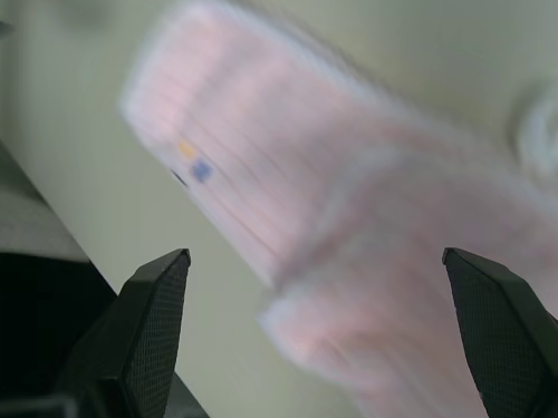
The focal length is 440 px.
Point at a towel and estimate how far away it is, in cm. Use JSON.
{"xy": [376, 251], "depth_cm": 21.9}
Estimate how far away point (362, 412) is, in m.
0.225
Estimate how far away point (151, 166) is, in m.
0.332
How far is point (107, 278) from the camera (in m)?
0.366
